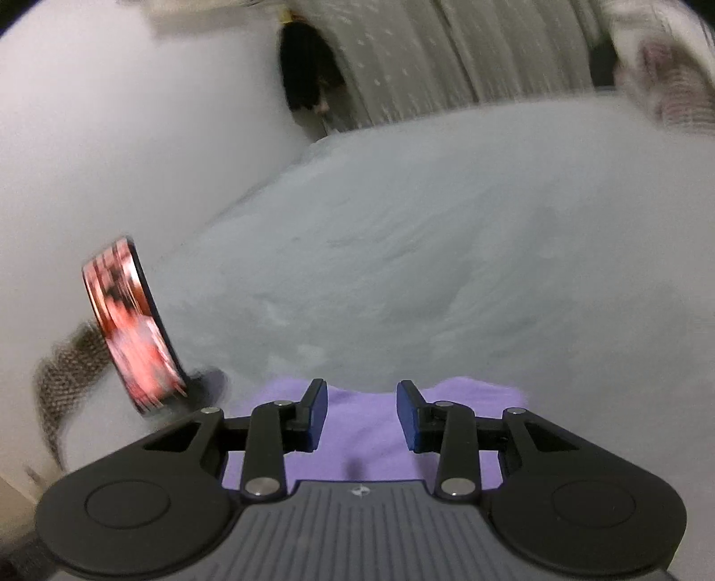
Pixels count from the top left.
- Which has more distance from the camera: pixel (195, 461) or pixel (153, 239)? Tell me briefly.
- Pixel (153, 239), by depth.
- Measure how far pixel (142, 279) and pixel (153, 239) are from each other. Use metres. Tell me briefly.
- roughly 1.552 m
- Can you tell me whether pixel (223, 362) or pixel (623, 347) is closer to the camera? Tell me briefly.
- Going with pixel (623, 347).
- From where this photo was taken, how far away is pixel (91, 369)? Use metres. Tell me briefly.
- Roughly 0.486 m.
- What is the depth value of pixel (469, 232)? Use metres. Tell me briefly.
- Around 0.372 m.
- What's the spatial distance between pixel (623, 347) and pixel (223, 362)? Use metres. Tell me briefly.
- Around 0.380 m.
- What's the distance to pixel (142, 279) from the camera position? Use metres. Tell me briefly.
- The camera is 0.274 m from pixel (142, 279).
